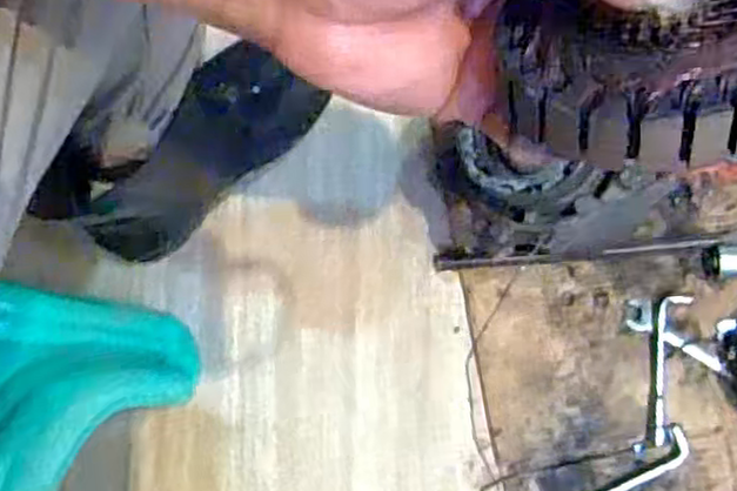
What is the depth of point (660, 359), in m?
0.642
